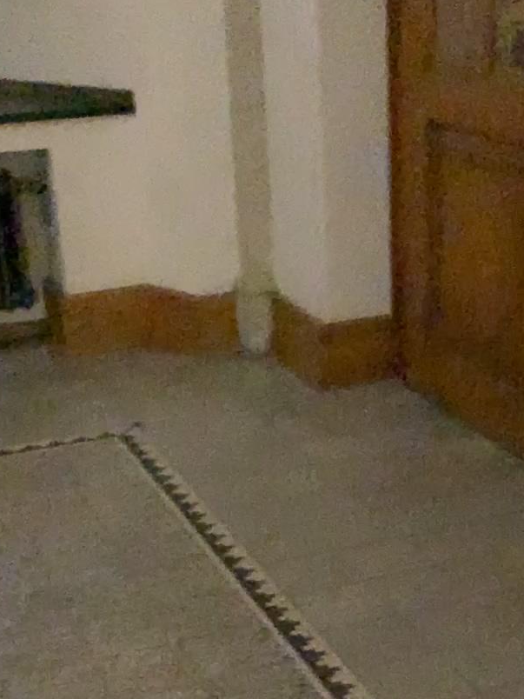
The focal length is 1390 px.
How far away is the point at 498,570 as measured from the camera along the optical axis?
3.33m

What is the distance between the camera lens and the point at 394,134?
4.59 m

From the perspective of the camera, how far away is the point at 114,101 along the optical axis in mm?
5115

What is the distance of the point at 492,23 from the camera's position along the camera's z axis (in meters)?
4.35

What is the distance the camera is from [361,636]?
9.98 feet

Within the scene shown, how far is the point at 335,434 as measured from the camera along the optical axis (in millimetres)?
4355

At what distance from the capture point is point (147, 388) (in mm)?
4860

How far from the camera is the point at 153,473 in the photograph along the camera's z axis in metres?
4.07

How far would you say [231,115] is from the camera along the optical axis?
5032 mm
